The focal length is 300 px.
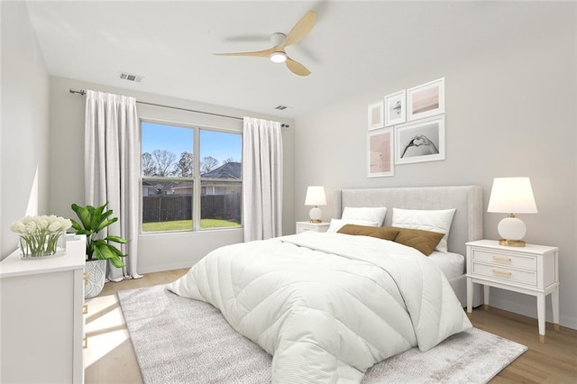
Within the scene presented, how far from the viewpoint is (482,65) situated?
121 inches

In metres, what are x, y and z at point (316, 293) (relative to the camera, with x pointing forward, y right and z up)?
(1.80, 0.17, -0.60)

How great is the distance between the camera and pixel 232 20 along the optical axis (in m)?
2.59

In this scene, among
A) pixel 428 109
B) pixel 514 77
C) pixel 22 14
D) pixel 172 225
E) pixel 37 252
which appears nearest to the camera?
pixel 37 252

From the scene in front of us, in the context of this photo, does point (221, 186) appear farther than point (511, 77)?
Yes

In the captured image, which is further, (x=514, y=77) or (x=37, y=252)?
(x=514, y=77)

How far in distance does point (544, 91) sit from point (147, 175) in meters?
4.76

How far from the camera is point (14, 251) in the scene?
2049 millimetres

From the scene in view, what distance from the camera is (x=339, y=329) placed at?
1709mm

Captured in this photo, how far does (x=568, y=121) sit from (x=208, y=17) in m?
3.14

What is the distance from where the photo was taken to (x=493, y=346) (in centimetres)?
213

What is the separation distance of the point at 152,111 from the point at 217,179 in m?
1.42

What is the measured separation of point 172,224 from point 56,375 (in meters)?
3.30

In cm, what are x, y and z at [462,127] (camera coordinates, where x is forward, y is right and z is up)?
(325, 187, 69)

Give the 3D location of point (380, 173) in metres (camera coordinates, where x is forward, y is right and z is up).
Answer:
(4.12, 1.26, 0.25)

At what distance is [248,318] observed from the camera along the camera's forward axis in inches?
84.0

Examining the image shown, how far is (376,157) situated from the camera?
13.7 ft

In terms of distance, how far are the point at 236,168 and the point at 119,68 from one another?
90.0 inches

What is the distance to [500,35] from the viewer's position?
2.79 metres

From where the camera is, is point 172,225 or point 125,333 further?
point 172,225

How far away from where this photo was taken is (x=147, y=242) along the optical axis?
14.3ft

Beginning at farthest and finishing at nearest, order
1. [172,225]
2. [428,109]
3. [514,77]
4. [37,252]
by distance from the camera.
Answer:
1. [172,225]
2. [428,109]
3. [514,77]
4. [37,252]

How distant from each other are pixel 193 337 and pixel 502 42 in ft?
12.5
